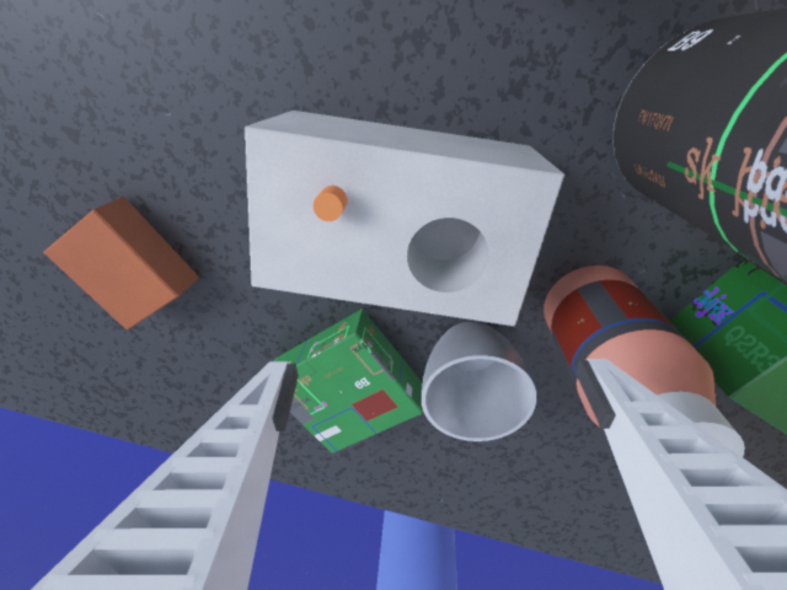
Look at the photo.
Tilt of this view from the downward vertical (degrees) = 29 deg
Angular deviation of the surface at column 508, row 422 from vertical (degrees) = 3 deg
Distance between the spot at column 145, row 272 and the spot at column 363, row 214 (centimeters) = 12.0 cm
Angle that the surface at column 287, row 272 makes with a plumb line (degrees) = 90 deg
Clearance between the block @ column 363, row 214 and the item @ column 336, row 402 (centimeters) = 3.5 cm
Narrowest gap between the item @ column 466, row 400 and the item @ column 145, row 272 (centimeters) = 12.4 cm
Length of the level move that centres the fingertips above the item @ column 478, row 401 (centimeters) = 6.6 cm
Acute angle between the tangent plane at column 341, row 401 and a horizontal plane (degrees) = 0 deg
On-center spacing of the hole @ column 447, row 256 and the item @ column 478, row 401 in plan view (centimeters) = 7.8 cm
